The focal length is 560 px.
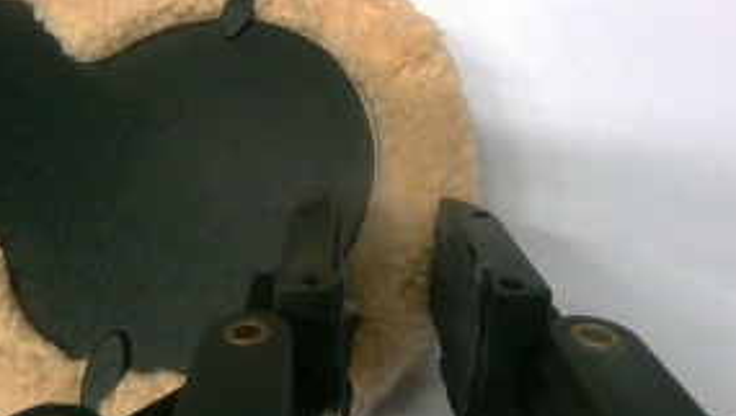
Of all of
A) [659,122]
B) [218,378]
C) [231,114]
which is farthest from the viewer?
[659,122]

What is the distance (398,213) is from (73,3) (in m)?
0.11

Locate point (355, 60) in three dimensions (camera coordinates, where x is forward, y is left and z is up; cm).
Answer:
(12.4, 0.3, 3.2)

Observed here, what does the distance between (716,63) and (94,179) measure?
15.1 centimetres

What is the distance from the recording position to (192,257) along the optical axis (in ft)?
0.33

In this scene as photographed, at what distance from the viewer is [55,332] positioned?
0.10 m

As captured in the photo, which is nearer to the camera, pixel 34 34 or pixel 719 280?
pixel 719 280

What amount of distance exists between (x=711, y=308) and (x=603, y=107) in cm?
5.4

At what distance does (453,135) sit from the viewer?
115 millimetres

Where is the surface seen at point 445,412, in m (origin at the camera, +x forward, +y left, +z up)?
(0.120, -0.016, -0.044)

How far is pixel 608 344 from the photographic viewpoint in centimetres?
7.1

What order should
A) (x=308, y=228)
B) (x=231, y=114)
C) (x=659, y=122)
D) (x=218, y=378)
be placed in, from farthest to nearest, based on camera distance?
(x=659, y=122) > (x=231, y=114) > (x=308, y=228) > (x=218, y=378)

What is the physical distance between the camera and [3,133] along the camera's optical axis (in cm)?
12.5

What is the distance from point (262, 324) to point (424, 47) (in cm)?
7.6

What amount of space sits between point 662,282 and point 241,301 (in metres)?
0.09

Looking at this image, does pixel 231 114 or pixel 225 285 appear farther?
pixel 231 114

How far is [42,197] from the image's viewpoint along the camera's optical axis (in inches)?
4.40

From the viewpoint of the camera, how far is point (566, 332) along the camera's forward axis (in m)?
0.07

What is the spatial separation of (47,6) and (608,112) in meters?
0.15

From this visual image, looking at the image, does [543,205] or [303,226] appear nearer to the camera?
[303,226]

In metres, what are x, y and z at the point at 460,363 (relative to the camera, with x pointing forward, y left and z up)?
(0.086, -0.014, -0.024)

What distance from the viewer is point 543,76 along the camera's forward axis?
153mm

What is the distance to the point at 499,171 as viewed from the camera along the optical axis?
14.3 centimetres
